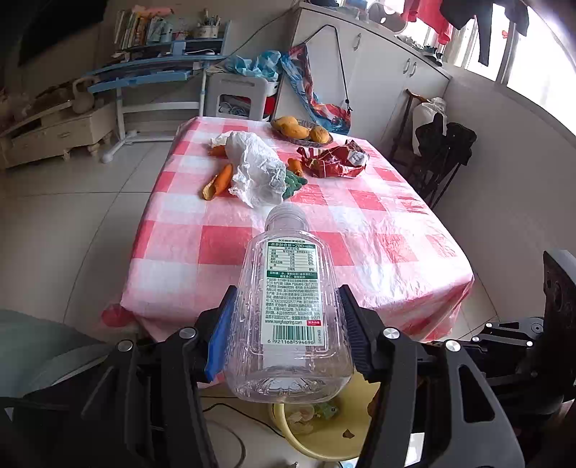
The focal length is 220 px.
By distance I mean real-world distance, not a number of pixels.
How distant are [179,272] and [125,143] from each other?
155.1 centimetres

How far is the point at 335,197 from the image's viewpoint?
34.5 centimetres

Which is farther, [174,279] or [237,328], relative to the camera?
[174,279]

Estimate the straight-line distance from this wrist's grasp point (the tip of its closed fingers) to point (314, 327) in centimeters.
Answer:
3.8

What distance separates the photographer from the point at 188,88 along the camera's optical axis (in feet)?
3.717

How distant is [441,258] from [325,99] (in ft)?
4.050

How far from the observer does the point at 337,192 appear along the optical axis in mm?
359

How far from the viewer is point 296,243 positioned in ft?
0.456

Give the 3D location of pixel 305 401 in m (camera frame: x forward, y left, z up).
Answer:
(0.093, -0.010, -0.089)

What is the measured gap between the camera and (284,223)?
175 millimetres

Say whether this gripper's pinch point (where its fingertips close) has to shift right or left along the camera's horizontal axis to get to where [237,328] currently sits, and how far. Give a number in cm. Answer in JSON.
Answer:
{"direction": "left", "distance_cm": 2.3}

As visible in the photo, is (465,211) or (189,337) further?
(465,211)

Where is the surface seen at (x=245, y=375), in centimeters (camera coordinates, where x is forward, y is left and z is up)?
(8.3, 1.8, -6.2)

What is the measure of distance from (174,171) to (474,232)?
1542mm

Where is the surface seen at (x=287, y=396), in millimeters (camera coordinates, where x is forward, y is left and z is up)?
(90, 0, -82)

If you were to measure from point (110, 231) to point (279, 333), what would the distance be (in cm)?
91.8

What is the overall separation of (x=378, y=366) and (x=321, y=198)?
0.289 metres

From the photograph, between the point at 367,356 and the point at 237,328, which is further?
the point at 237,328

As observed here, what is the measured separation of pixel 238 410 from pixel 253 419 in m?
0.047

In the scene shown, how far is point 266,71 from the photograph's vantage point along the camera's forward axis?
100.3cm

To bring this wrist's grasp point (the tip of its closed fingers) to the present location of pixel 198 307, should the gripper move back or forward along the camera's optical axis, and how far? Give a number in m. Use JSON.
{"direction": "forward", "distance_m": 0.040}

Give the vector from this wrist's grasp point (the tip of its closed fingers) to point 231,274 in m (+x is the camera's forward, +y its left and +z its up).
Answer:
(0.073, 0.052, -0.003)

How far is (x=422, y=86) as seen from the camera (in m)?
1.110

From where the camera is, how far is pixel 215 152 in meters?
0.350

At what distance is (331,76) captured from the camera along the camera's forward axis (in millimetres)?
1065

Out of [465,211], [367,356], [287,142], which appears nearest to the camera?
[367,356]

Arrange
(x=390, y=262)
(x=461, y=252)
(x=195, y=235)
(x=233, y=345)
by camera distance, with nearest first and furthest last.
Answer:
(x=233, y=345), (x=195, y=235), (x=390, y=262), (x=461, y=252)
